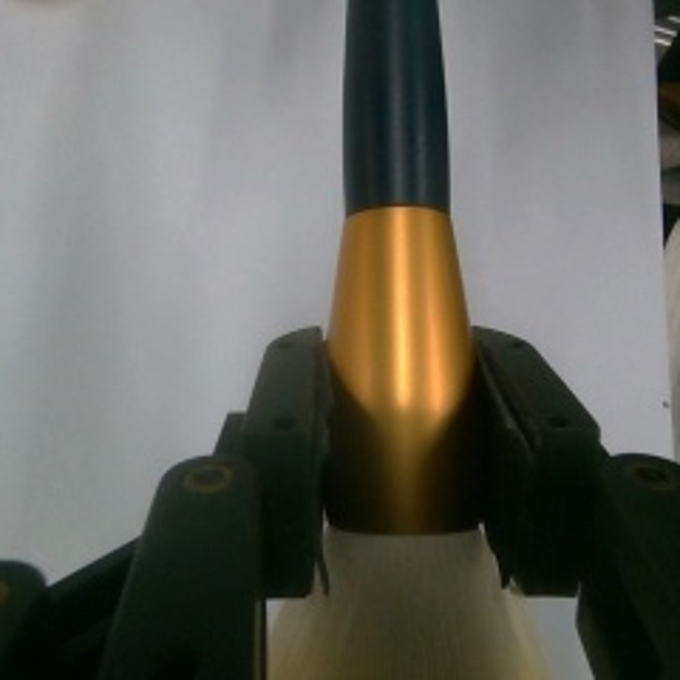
Write the position of the dark tapered handle relative to the camera as x, y, z, in centimeters, using the axes x right, y down, z forward.

(0.8, -2.6, 8.1)

From the gripper camera's point of view, where exactly is the copper ferrule? Please answer with x, y, z in centimeters using the axes x right, y down, z forward.

(0.8, 1.7, 7.7)

